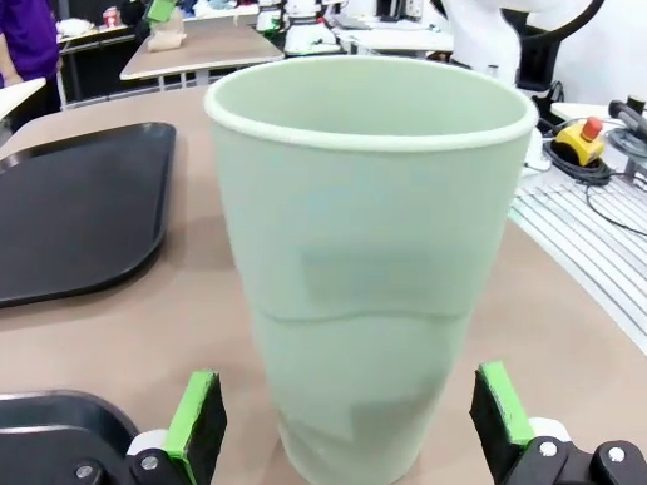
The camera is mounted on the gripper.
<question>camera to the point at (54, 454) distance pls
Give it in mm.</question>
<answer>179 millimeters.</answer>
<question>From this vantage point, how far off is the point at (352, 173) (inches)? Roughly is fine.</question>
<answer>3 inches.</answer>
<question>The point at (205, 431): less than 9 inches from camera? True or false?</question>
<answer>True.</answer>
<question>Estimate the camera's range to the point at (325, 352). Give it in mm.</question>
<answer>115 millimeters.</answer>
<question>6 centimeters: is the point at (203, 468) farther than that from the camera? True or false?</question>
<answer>True.</answer>
